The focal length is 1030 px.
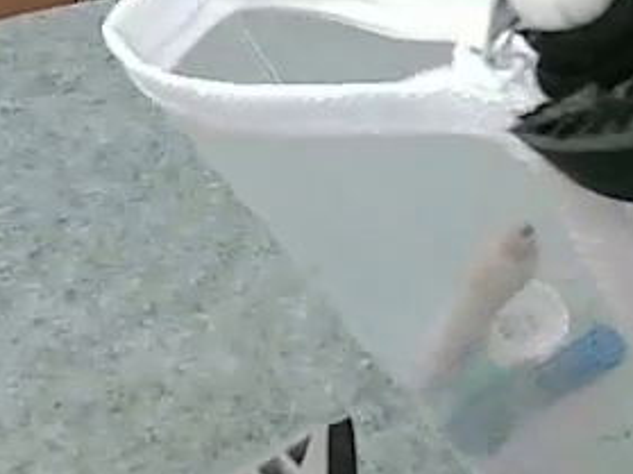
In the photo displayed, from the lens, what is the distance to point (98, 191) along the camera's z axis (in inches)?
18.27

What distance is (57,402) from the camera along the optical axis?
0.39 m

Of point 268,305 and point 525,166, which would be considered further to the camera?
point 268,305

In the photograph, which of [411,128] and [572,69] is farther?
[411,128]

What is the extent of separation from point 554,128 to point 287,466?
0.178 feet

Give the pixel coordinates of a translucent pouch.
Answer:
[597,393]

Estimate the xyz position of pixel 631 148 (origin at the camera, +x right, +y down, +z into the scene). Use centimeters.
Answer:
(3.5, -1.0, 11.2)

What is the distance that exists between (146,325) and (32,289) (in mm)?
52

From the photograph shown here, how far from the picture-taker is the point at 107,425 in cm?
37.8

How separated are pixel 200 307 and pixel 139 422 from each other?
0.06m

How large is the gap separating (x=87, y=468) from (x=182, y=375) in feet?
0.16

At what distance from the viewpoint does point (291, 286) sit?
42.0 centimetres

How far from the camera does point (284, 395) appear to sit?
15.08 inches

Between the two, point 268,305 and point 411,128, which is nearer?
point 411,128

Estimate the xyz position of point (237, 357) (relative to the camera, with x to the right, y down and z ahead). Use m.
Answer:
(-0.030, 0.046, 0.397)

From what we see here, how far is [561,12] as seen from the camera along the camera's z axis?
0.12 metres

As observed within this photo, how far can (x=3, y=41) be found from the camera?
54.4 centimetres

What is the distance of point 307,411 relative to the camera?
377 millimetres
